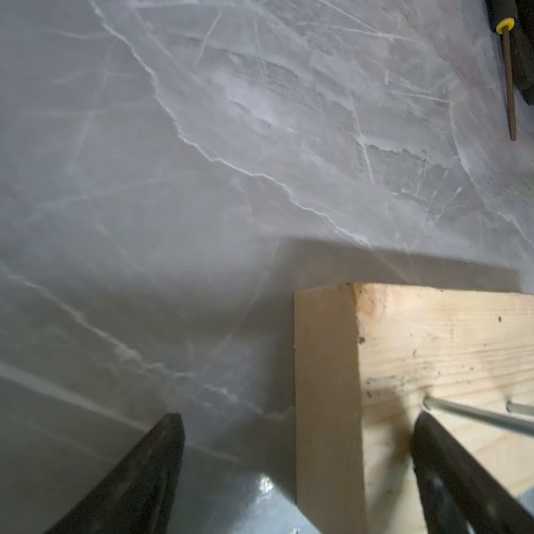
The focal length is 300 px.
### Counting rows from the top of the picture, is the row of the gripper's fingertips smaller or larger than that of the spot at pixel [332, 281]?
larger

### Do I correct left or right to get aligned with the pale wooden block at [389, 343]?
right

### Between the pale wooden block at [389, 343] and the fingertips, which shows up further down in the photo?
the fingertips

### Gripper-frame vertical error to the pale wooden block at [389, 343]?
up: 2.1cm

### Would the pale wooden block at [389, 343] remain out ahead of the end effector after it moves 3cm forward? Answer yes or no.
no

